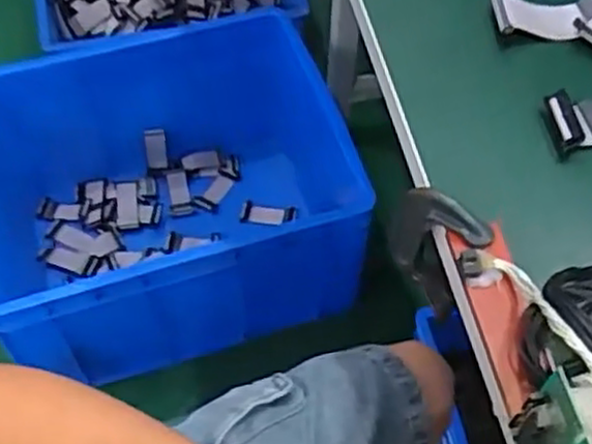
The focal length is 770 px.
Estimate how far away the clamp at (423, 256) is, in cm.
47.2
